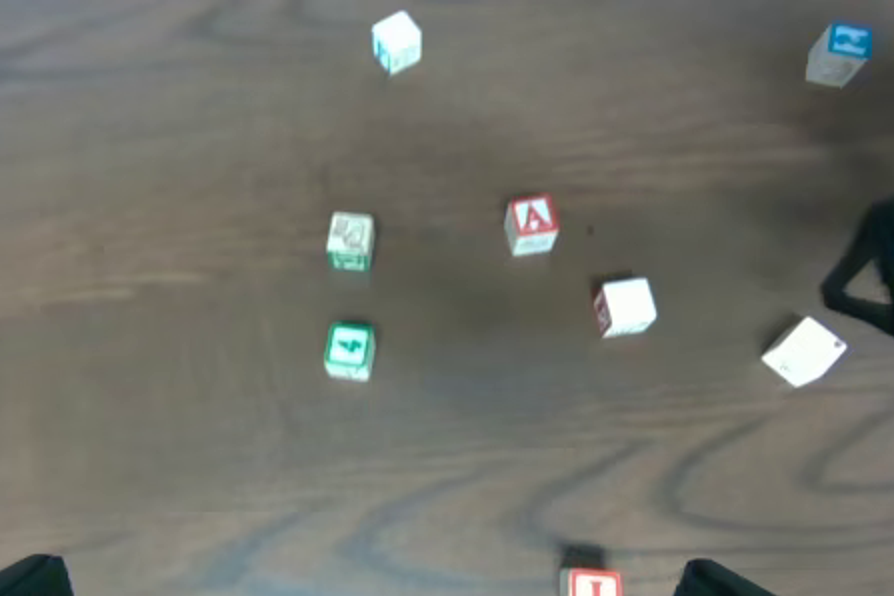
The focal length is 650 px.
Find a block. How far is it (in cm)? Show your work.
Position in the image: (807, 351)
Endpoints: (784, 377), (825, 328)
Size in the image = sqrt((825 - 784)**2 + (377 - 328)**2) = 64 px
Actual size ~ 4.0 cm
Distance = focal length * actual size / size in the image = 650 * 4.0 / 64 = 40.6 cm
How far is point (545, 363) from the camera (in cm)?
46.4
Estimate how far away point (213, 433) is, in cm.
46.8
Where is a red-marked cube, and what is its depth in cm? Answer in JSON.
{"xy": [589, 587], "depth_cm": 39.0}
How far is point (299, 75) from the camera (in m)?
0.555
